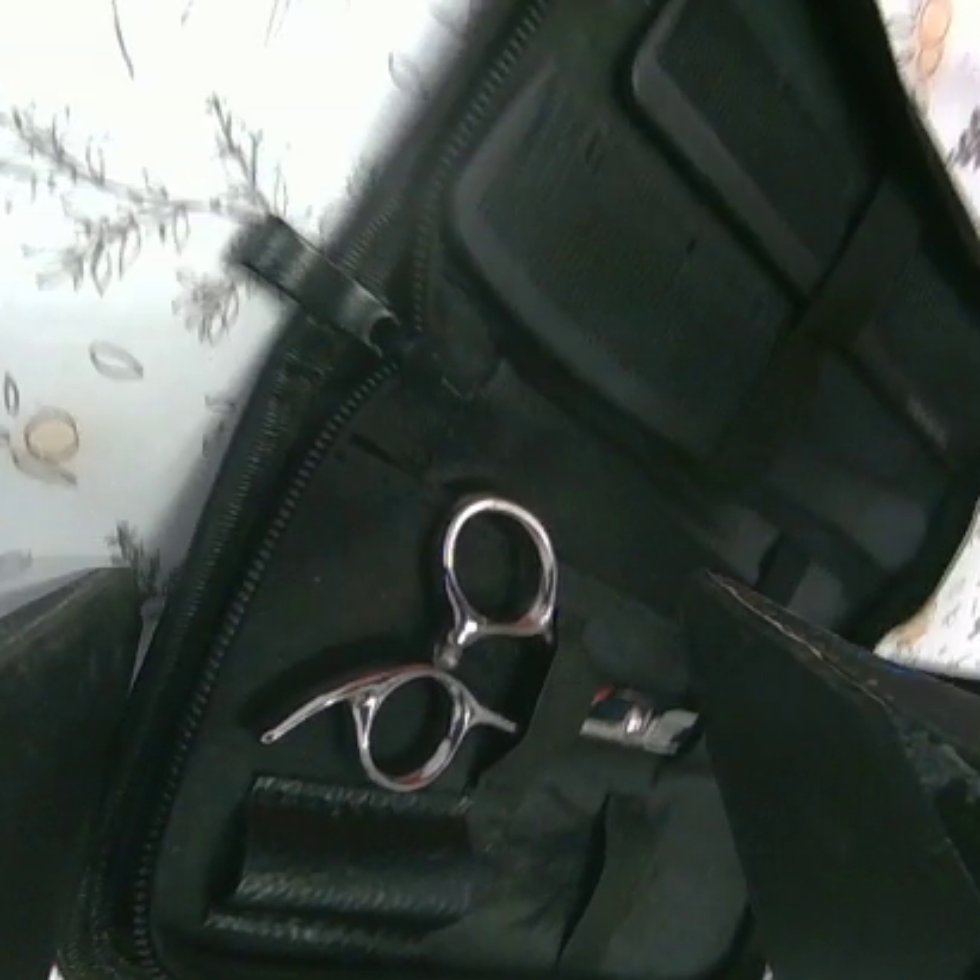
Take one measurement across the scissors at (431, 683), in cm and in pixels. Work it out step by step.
Real size ≈ 5.5 cm
Edge pixels: (363, 765), (550, 544)
Size in pixels = sqrt((550 - 363)^2 + (765 - 544)^2) = 289 px
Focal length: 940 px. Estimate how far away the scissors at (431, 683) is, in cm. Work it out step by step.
Distance = focal length * real size / size in pixels = 940 * 5.5 / 289 = 17.9 cm
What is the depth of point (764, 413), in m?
0.199
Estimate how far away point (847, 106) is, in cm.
17.7
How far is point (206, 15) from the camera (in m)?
0.125
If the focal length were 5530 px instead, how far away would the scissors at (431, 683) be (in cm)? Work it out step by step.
Distance = focal length * real size / size in pixels = 5530 * 5.5 / 289 = 105.2 cm
